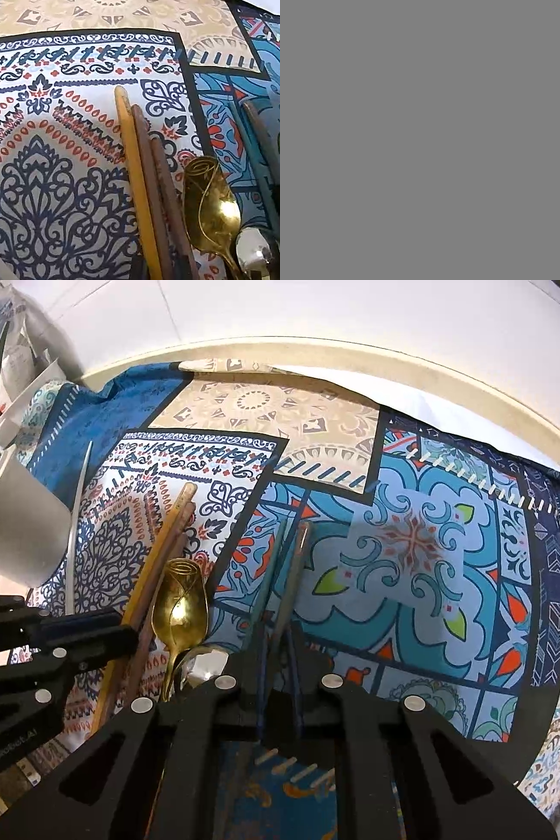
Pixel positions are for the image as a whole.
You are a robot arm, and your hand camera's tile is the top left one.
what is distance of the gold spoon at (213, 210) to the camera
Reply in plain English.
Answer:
The gold spoon at (213, 210) has a depth from the camera of 0.128 metres.
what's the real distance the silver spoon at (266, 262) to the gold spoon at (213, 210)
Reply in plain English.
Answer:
The estimated distance from the gold spoon at (213, 210) to the silver spoon at (266, 262) is 0.045 metres.
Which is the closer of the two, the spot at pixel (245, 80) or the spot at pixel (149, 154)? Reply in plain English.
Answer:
Of the spot at pixel (149, 154) and the spot at pixel (245, 80), the one nearer the lens is the spot at pixel (149, 154).
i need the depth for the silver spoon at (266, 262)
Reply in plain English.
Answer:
From where the picture was taken, the silver spoon at (266, 262) is about 0.130 metres away.
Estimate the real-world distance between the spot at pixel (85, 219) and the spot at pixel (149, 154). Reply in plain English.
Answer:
In the real scene, the spot at pixel (85, 219) and the spot at pixel (149, 154) are separated by 0.047 metres, point to point.
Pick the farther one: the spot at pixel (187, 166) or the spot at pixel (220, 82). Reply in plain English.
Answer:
Between the spot at pixel (220, 82) and the spot at pixel (187, 166), the one that lies farther from the camera is the spot at pixel (220, 82).
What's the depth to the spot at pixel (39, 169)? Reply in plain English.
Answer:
From the viewpoint of this photo, the spot at pixel (39, 169) is 0.136 metres away.
